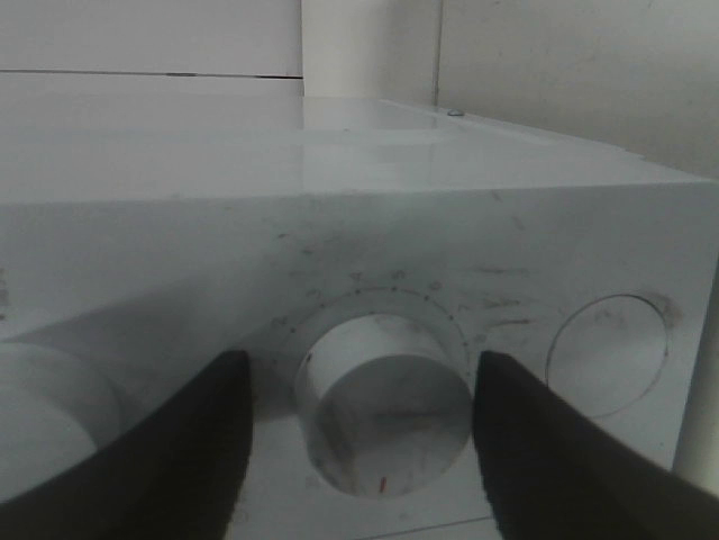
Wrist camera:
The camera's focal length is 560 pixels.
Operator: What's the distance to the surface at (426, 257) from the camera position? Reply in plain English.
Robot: The distance between the lens and the surface at (426, 257) is 12.6 centimeters.
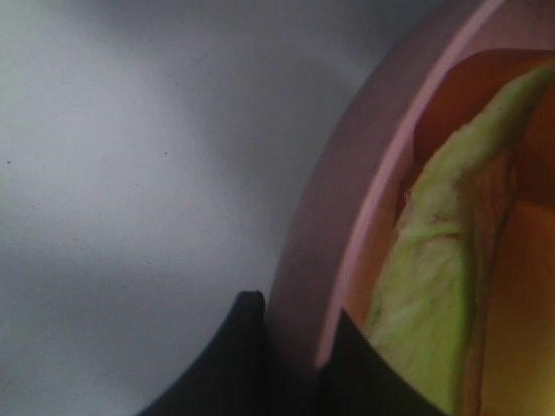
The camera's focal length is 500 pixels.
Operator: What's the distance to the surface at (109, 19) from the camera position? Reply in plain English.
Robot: The distance between the lens and the surface at (109, 19) is 21.7 centimeters.
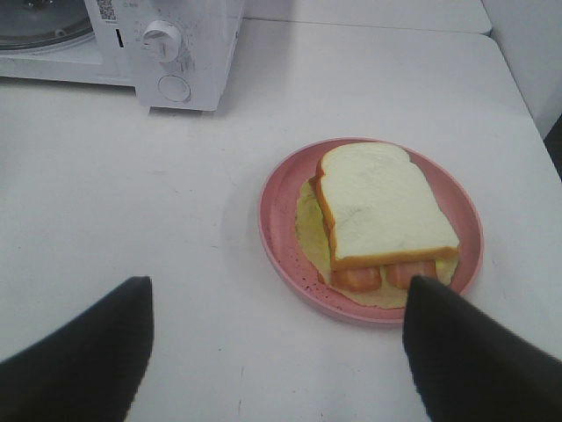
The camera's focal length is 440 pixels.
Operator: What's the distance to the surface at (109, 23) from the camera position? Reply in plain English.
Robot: The distance between the lens and the surface at (109, 23) is 44.2 centimeters.
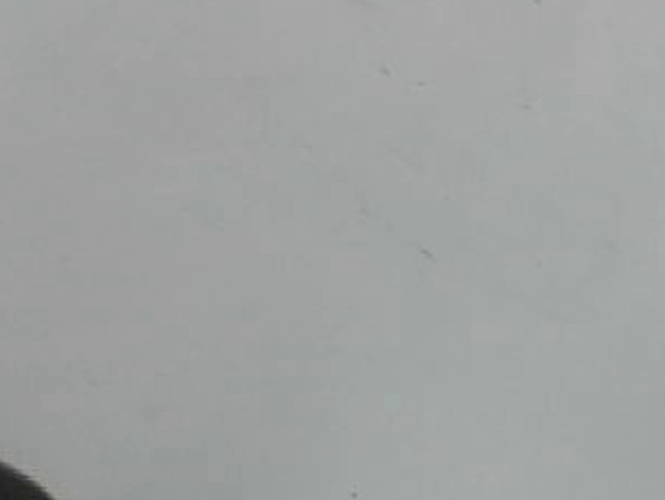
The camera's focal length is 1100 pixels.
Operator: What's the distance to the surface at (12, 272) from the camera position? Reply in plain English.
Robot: The distance between the lens and the surface at (12, 272) is 41.0 centimeters.
